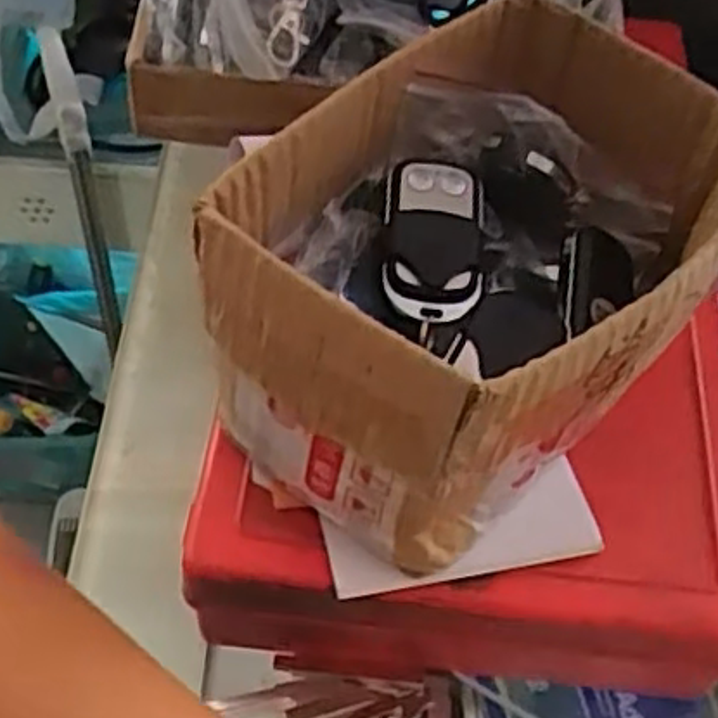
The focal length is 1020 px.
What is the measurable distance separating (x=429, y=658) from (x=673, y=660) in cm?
7.9

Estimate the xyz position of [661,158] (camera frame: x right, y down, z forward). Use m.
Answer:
(0.096, -0.064, 0.325)

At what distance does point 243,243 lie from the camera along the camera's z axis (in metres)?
0.25

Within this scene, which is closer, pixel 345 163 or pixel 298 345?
pixel 298 345

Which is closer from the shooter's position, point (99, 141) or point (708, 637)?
point (708, 637)

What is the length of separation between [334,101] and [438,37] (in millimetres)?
47

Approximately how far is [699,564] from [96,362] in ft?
3.15

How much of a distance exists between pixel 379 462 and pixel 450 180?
9.5 cm

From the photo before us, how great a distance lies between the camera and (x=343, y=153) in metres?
0.30

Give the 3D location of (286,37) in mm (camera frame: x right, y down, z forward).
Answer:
(-28, -123, 394)

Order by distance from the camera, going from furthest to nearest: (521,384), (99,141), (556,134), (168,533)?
(99,141) → (168,533) → (556,134) → (521,384)

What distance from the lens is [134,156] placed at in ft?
3.01

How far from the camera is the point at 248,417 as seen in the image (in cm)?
29.7

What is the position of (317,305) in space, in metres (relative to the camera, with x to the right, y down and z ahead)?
(-0.010, -0.013, 0.242)

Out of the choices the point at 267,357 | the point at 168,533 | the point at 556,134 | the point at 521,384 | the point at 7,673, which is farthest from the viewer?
the point at 168,533

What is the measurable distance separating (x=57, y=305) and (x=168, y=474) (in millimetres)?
755

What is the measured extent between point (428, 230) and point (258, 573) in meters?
0.11

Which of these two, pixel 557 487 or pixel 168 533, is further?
pixel 168 533

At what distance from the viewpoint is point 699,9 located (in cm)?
61.8

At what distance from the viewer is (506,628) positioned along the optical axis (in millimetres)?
315

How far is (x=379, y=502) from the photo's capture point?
27.6 cm

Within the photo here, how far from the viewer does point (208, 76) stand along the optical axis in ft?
1.27

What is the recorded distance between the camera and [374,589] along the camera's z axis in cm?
30.3
